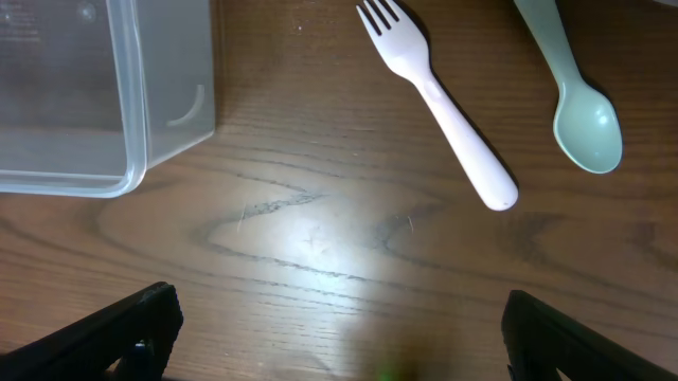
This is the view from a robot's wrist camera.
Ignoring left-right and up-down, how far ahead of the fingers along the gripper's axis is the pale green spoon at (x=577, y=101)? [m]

Roughly 0.130 m ahead of the tips.

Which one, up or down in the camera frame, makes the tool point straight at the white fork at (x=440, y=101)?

Up, in its own frame.

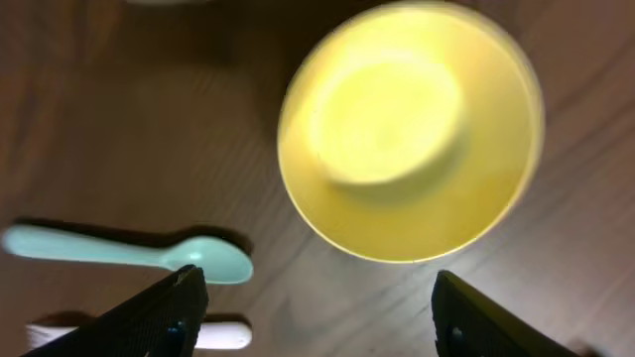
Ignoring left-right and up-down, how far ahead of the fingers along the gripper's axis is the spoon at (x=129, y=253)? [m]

Roughly 0.090 m ahead of the tips.

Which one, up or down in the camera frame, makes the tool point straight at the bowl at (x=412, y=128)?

Up, in its own frame.

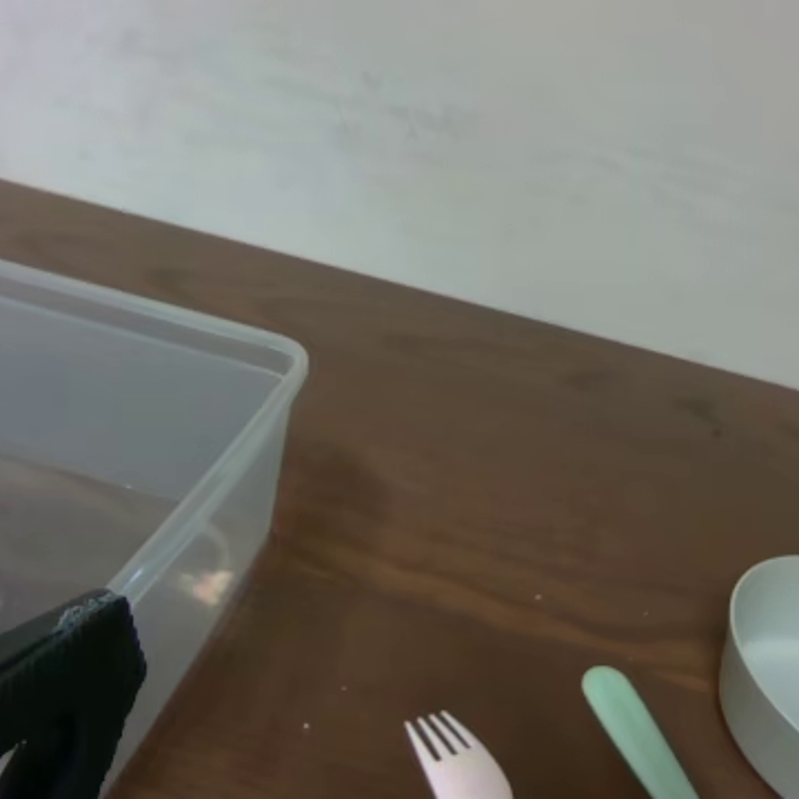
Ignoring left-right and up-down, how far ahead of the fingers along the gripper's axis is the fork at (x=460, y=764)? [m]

Roughly 0.106 m ahead of the tips.

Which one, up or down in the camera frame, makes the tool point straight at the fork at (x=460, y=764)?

Down, in its own frame.

